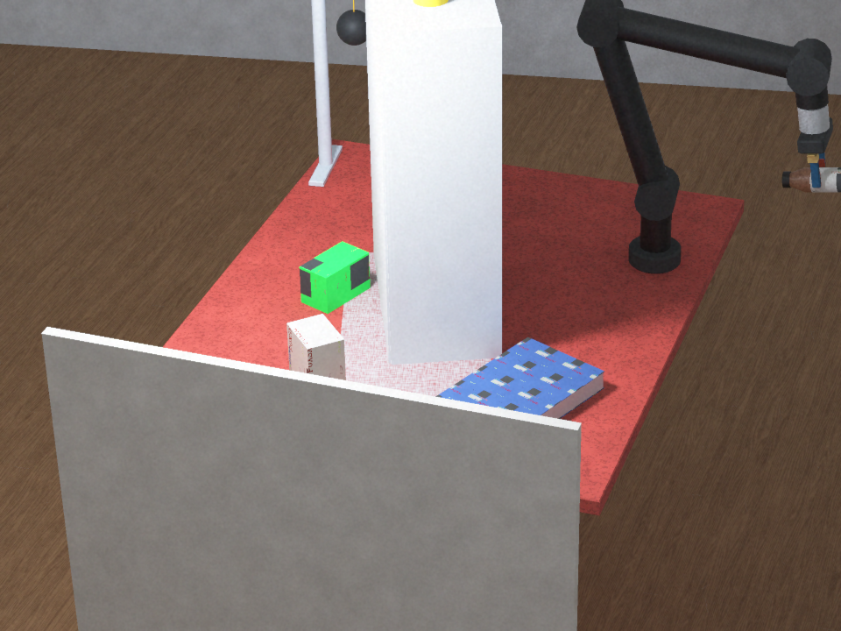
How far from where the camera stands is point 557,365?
157.02 inches

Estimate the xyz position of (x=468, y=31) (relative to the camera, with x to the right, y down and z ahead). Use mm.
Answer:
(77, -456, 3744)

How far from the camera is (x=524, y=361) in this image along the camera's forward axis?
400.2cm

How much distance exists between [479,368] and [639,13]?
0.691 m

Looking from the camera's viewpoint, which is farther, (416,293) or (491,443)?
(416,293)

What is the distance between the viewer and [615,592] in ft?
15.878

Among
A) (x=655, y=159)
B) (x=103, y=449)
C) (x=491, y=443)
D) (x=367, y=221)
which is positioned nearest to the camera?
(x=491, y=443)

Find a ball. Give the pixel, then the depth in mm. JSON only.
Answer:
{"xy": [352, 27], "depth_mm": 4476}

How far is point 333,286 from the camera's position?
419.5cm

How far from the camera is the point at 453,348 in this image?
405.8cm

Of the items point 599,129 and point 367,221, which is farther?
point 599,129

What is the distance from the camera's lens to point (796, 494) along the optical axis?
16.794 ft

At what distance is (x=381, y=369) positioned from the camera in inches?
159.57

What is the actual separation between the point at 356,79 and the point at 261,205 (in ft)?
2.622

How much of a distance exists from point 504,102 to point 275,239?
2430 millimetres

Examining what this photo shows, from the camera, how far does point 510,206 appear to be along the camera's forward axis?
4.539m

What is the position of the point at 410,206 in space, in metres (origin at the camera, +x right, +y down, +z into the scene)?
(-0.017, -0.183, 3.903)

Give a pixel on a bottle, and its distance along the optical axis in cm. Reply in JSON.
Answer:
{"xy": [805, 181], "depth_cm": 417.6}

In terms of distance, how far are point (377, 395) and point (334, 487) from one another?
20.4 centimetres
